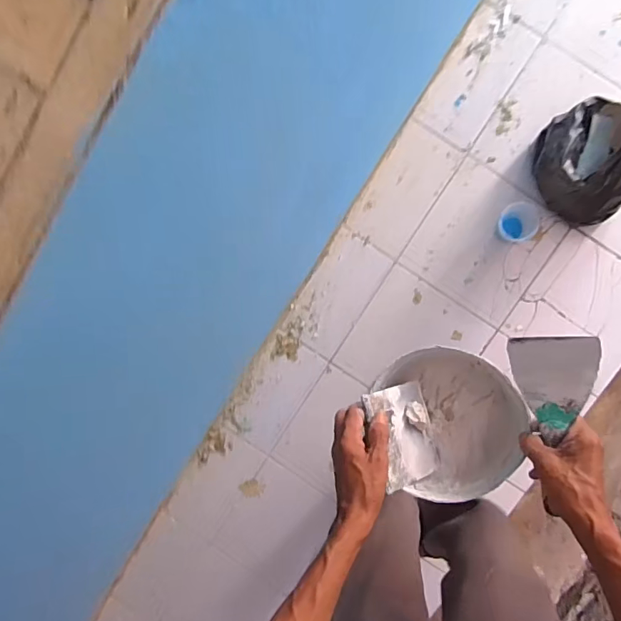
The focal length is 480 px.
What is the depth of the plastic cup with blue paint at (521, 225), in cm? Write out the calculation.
Edges: (496, 223), (540, 223)
Physical size: about 10.6 cm
Apparent size = 540 - 496 = 44 px
Distance from the camera = focal length * physical size / apparent size = 480 * 10.6 / 44 = 115.6 cm
